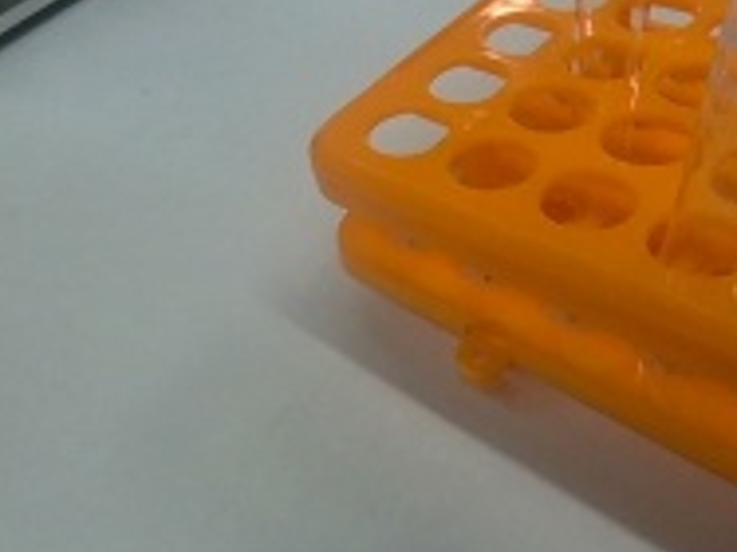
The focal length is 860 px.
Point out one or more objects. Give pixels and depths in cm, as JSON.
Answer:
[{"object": "orange rack", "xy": [585, 270], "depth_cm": 15.9}]

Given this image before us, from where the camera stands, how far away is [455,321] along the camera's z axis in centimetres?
19.4

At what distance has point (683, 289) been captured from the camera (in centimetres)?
15.1

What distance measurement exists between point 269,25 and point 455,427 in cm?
20.1

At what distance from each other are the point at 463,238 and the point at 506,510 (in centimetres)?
5.7

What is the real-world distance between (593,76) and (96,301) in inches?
5.68

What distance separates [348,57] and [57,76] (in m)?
0.118

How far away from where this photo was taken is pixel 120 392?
21.5cm

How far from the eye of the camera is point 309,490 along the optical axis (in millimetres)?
188

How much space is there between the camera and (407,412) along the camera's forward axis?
200 millimetres

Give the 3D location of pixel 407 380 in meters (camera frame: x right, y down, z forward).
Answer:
(0.009, 0.025, 0.206)

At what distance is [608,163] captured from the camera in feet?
0.576

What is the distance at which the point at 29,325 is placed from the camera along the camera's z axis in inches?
9.29

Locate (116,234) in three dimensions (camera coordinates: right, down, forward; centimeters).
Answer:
(-7.8, -1.3, 25.9)

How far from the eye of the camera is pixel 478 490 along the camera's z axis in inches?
7.23

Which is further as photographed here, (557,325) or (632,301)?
(557,325)

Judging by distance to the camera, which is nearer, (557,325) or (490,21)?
(557,325)

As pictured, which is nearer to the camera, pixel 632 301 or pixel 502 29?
pixel 632 301
